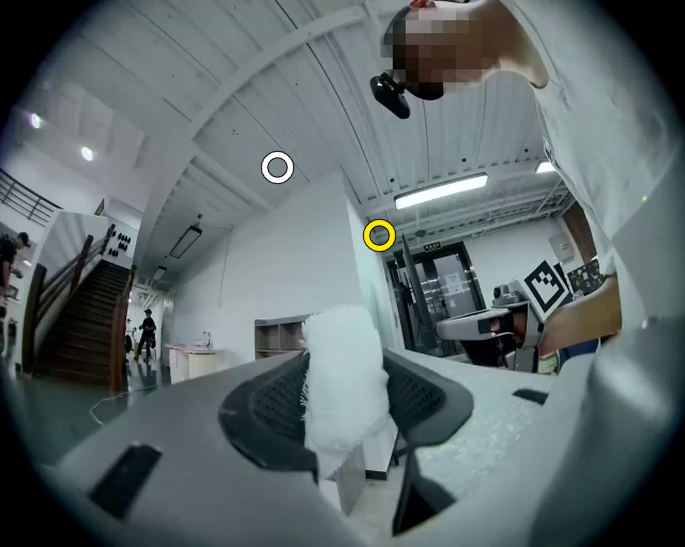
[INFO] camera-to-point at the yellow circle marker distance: 2.96m
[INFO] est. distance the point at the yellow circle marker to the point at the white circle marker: 2.05m
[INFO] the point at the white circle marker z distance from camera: 1.58m
